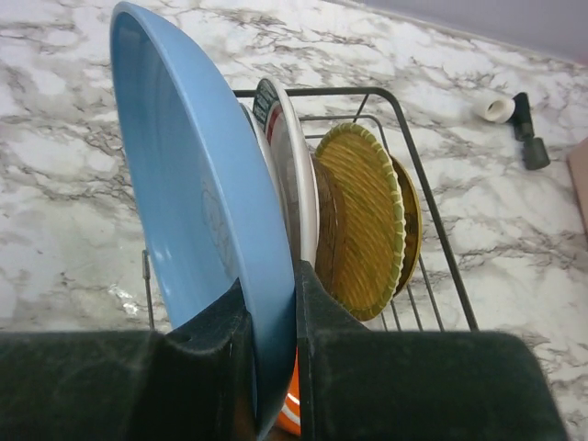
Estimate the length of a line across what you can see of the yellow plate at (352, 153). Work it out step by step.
True span ≈ 15.8 cm
Edges: (353, 123), (374, 316)
Span in pixels = sqrt((374 - 353)^2 + (316 - 123)^2) = 194 px
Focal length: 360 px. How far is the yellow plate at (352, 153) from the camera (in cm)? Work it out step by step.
Distance = focal length * true span / span in pixels = 360 * 15.8 / 194 = 29.3 cm
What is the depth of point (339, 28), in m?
0.560
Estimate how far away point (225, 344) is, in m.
0.067
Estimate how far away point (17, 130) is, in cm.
40.0
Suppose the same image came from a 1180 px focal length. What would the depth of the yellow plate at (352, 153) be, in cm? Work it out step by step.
Distance = focal length * true span / span in pixels = 1180 * 15.8 / 194 = 96.1 cm
